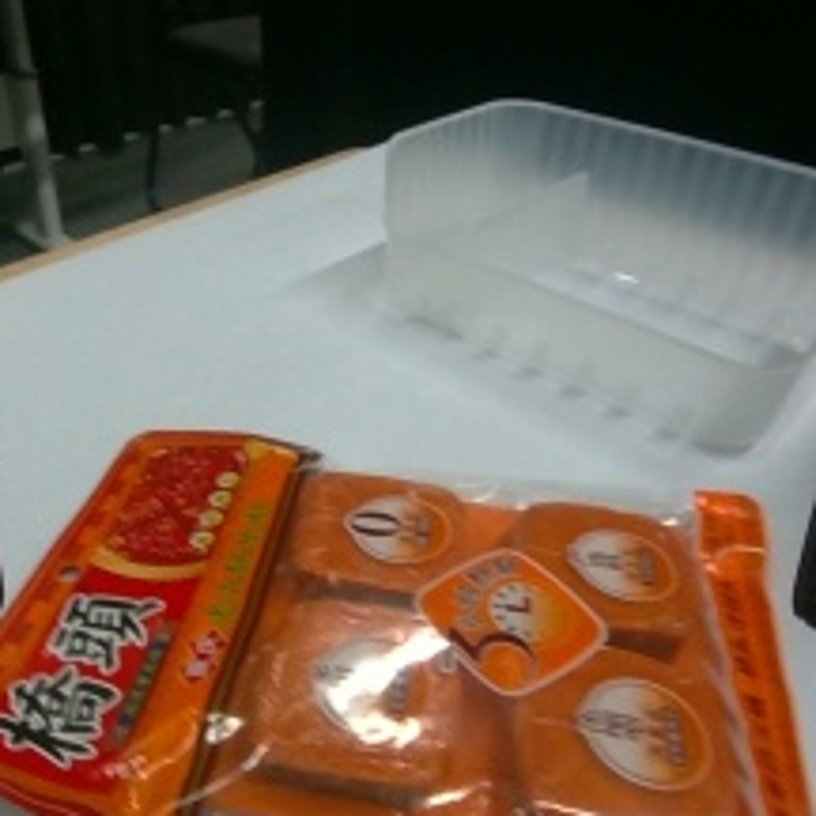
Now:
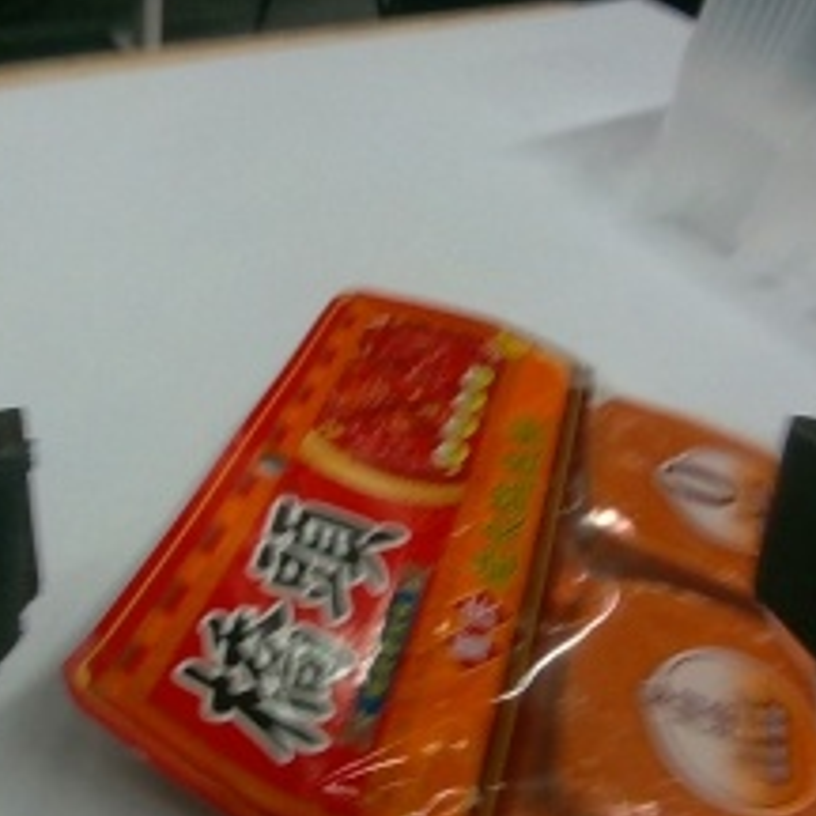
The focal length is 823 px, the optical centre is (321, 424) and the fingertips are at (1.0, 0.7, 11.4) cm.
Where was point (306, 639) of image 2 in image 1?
[86, 687]
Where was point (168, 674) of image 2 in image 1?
out of view
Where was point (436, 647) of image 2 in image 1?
[175, 674]
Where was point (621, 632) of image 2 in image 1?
[302, 635]
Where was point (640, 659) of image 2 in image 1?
[314, 650]
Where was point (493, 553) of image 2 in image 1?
[221, 604]
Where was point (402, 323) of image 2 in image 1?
[175, 452]
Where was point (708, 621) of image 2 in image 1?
[369, 615]
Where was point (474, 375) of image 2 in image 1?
[224, 480]
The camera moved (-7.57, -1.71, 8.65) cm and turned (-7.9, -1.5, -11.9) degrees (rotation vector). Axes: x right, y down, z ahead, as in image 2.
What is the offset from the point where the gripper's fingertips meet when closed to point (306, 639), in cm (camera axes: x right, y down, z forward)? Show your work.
Same point in image 1: (86, 687)
Lens distortion: small
With the camera's turn undone = (86, 687) rotated by (7.9, 1.5, 11.9) degrees = (80, 517)
Shift in x = 80 - 306 = -226 px
Pixels from centre = 80 - 321 = -241 px
Depth = (focal length · move right - pixels from centre · move ahead) / shift = (823 · (-7.57) - (-241) · 8.65) / (-226) = (-6230.11 - (-2084.65)) / (-226) = -4145.46 / (-226) = 18.3 cm
Right of the camera = (x - centre x) · depth / focal length = (306 - 321) · 18.3 / 823 = -0.3 cm
Down from the camera = (y - centre y) · depth / focal length = (639 - 424) · 18.3 / 823 = 4.8 cm
Offset = (right, down, depth) - fingertips = (-0.3, 4.8, 18.3) - (1.0, 0.7, 11.4) = (-1.3, 4.1, 6.9) cm
Between the fingers? no
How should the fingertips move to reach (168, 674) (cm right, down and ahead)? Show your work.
Same point in image 1: out of view, so can't triangulate
Estimated depth ≈ 16.4 cm
Right of the camera = (x - centre x) · depth / focal length = (168 - 321) · 16.4 / 823 = -3.0 cm
Down from the camera = (y - centre y) · depth / focal length = (674 - 424) · 16.4 / 823 = 5.0 cm
Offset = (right, down, depth) - fingertips = (-3.0, 5.0, 16.4) - (1.0, 0.7, 11.4) = (-4.0, 4.3, 5.0) cm
Between the fingers? no
